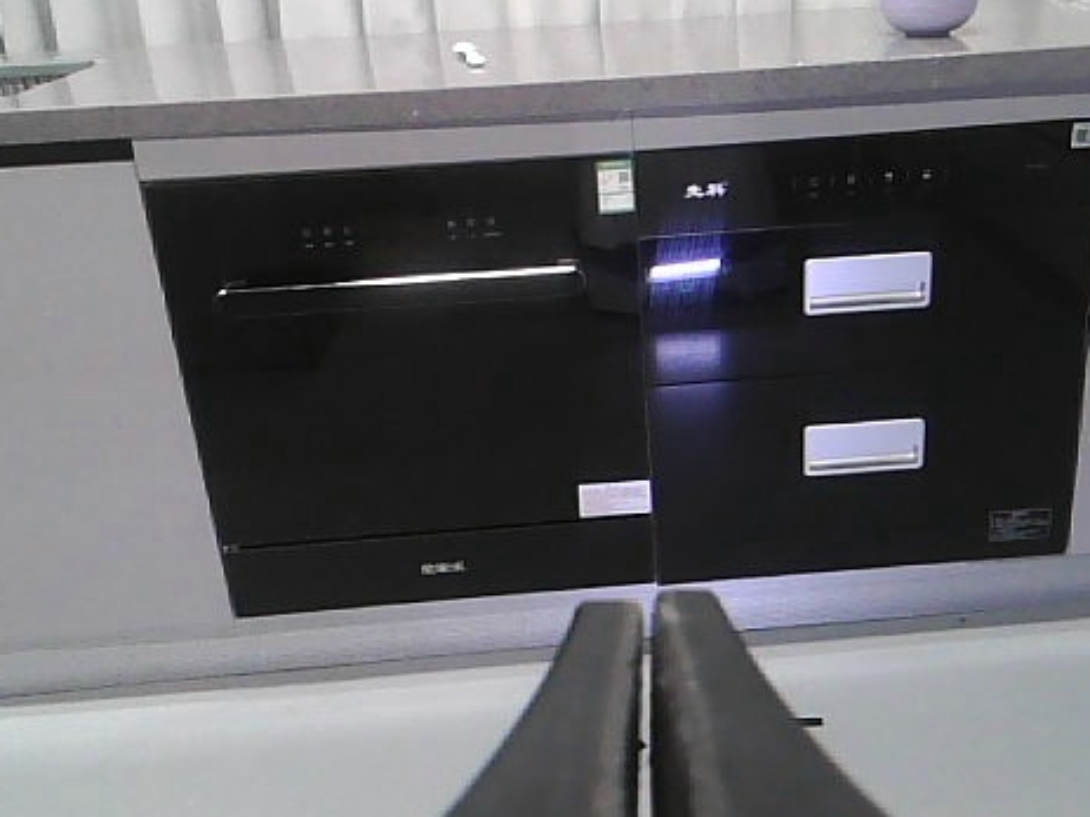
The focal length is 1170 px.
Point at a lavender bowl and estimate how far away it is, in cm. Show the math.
Position in the image: (931, 5)
Edge pixels: (881, 9), (975, 9)
Size in pixels = 975 − 881 = 94 px
True size ≈ 11.7 cm
Distance from the camera = focal length × true size / size in pixels = 1170 × 11.7 / 94 = 145.6 cm
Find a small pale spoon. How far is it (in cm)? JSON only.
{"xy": [469, 55], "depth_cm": 156.7}
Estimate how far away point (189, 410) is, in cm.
148.6
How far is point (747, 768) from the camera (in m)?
0.084
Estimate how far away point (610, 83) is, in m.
1.361
